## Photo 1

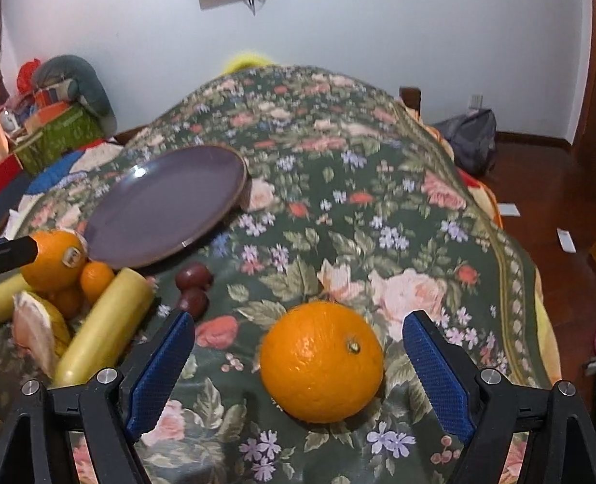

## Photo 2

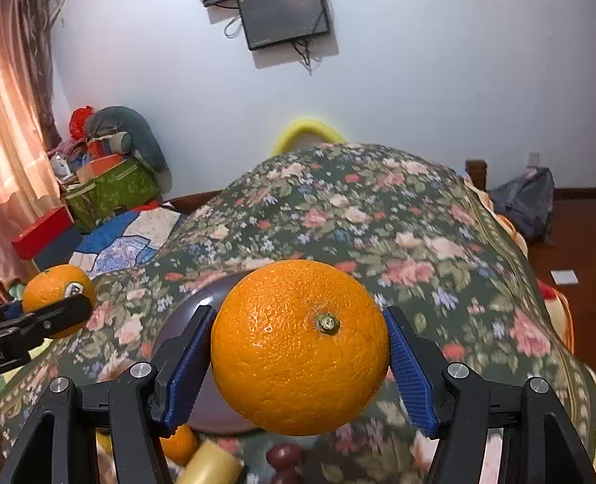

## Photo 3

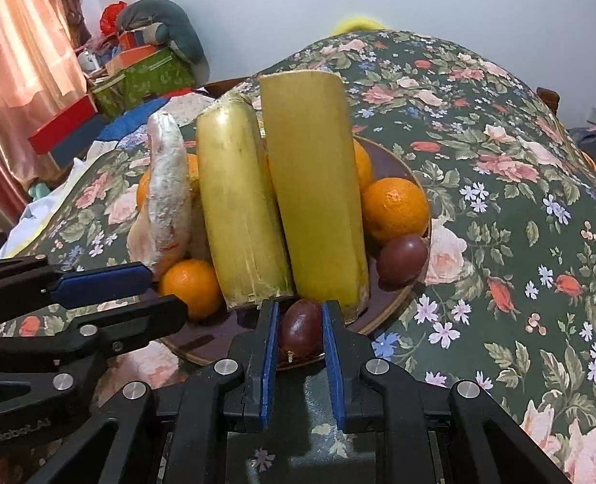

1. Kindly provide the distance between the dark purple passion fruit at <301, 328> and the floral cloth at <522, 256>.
about 14.3 centimetres
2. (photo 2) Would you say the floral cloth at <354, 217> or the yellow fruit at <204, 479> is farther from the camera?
the floral cloth
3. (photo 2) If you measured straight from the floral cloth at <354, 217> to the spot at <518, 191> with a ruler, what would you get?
about 107.3 centimetres
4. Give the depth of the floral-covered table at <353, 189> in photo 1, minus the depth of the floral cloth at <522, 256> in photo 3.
14.4 centimetres
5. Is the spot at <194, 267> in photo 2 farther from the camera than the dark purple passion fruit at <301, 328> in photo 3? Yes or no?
yes
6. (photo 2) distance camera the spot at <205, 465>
about 15.5 centimetres
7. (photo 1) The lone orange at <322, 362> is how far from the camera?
about 12.7 centimetres
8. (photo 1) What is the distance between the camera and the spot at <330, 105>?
about 48.8 centimetres
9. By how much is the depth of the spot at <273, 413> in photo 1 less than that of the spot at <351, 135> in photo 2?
125.0 centimetres
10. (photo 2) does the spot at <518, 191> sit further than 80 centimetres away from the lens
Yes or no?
yes
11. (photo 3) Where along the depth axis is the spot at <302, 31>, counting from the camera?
about 116.7 centimetres
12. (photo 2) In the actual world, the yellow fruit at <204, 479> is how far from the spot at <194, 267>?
about 35.1 centimetres
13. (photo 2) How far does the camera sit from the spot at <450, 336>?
about 24.4 centimetres
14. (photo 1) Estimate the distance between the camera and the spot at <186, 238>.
about 23.3 centimetres
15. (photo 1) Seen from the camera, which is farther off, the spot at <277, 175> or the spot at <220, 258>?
the spot at <277, 175>
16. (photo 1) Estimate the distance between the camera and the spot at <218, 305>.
about 19.5 centimetres
